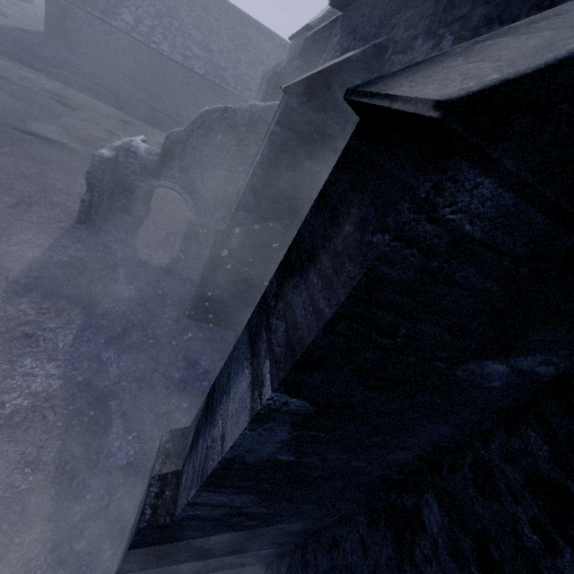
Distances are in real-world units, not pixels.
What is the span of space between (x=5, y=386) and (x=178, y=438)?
3.51 m

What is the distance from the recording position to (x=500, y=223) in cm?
69

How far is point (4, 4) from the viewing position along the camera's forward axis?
2378 cm

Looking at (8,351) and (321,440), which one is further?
(8,351)

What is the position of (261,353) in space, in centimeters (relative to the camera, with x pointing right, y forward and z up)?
(-11, 126, -29)

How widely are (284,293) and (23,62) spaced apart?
22459mm

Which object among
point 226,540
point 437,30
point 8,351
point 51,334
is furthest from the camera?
point 51,334

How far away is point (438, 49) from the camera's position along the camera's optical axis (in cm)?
273

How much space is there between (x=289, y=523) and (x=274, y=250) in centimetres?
432

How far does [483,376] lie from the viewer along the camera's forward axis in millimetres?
1085

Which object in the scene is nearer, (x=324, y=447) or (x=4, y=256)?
(x=324, y=447)

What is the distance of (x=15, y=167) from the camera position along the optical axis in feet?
25.5

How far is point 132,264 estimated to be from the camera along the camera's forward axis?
6.95 meters

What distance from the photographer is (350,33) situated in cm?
580

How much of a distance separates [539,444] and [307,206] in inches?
165

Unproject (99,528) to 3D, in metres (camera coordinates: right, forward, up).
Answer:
(-2.16, 3.31, -2.78)

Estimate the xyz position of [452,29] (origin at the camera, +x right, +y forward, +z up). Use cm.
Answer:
(152, 263, 236)

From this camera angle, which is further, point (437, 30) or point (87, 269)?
point (87, 269)

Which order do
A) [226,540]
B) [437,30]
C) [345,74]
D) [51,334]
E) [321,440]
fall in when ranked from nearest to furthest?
[321,440]
[226,540]
[437,30]
[345,74]
[51,334]

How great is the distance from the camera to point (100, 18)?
73.9 feet

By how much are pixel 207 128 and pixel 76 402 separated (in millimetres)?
6583

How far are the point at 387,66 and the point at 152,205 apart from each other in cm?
826

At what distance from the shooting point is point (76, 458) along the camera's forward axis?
3.69 meters
